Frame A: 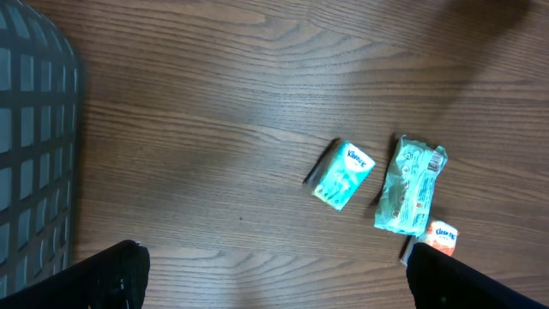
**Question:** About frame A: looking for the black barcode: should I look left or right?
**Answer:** Right.

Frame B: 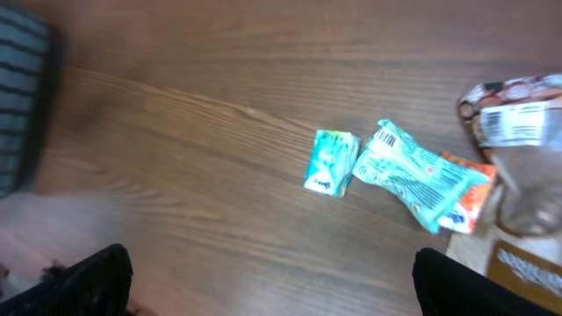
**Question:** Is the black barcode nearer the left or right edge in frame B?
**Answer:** Right.

